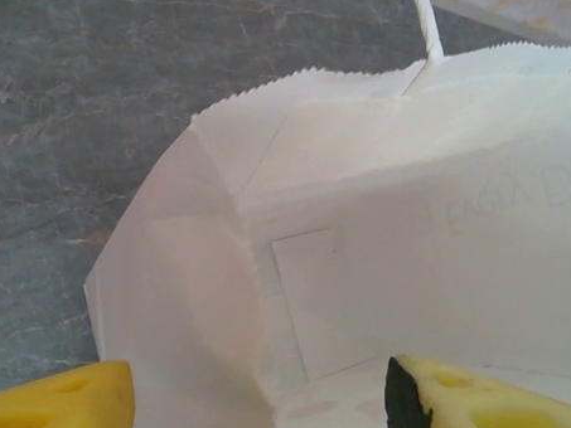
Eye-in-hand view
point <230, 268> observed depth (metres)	0.102
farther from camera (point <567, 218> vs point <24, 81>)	point <24, 81>
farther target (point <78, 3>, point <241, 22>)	point <241, 22>
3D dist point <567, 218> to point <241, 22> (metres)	0.320
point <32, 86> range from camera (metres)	0.346
